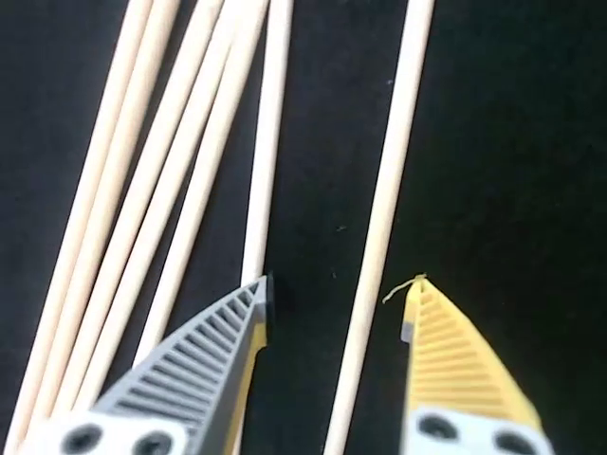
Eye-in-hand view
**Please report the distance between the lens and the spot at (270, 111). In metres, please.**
I'd estimate 0.136 metres.

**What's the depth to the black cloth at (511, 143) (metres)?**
Estimated at 0.129 metres.

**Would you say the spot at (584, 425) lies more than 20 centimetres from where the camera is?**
no

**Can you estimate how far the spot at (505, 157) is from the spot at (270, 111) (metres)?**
About 0.073 metres.

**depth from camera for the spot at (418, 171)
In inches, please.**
It's roughly 5.2 inches from the lens.

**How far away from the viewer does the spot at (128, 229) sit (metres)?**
It's about 0.154 metres away.

